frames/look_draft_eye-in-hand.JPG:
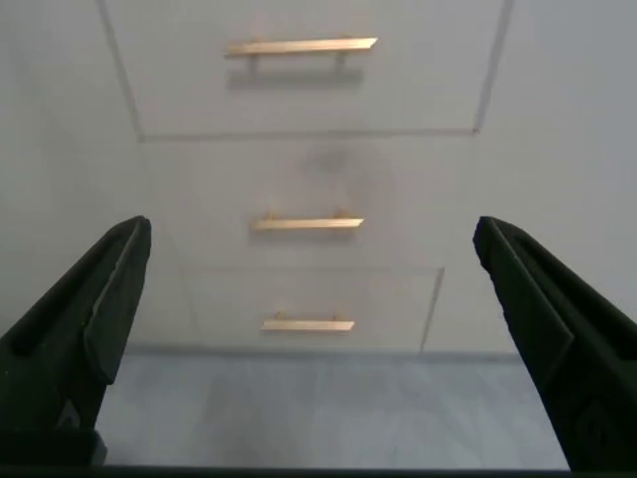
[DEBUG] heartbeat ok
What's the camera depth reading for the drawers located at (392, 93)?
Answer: Approximately 46.8 centimetres
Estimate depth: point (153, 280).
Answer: Approximately 67.5 centimetres
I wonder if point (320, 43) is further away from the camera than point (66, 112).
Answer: No
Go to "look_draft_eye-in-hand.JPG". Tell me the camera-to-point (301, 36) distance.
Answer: Approximately 42.9 centimetres
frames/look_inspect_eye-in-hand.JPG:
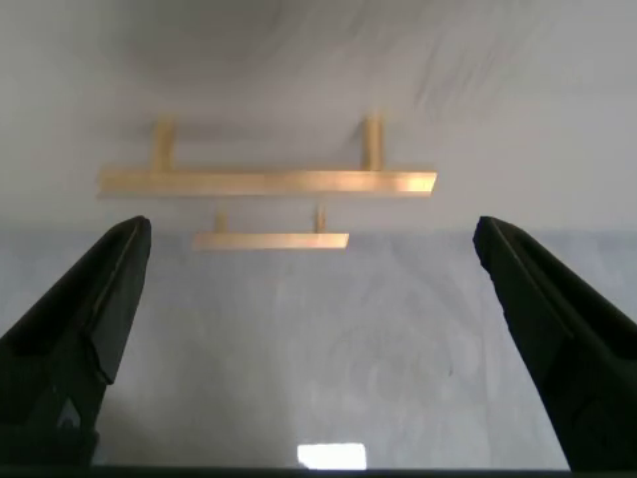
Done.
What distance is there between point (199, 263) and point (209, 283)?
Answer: Approximately 3.2 centimetres
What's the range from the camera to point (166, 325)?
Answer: Approximately 58.8 centimetres
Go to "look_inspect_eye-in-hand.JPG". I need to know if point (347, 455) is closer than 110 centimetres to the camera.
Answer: Yes
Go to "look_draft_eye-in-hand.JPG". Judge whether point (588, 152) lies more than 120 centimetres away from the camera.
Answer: No
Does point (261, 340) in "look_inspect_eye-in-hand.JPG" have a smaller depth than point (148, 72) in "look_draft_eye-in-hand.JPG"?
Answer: No
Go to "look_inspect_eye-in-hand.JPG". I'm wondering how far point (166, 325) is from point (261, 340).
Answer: Approximately 13.5 centimetres
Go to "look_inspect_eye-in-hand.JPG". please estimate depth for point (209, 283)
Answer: Approximately 60.3 centimetres
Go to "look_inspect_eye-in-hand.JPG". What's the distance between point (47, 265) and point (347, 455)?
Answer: Approximately 49.9 centimetres
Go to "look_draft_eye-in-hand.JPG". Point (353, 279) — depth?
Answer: Approximately 65.6 centimetres
